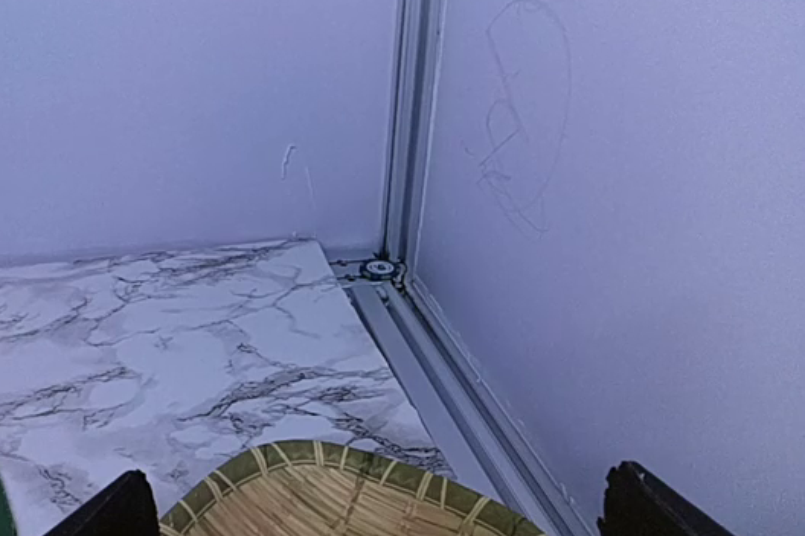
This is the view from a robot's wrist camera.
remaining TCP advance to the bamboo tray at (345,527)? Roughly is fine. approximately 7 centimeters
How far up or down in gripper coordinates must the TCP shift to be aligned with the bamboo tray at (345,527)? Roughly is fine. down by 12 centimeters
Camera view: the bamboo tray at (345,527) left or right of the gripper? left
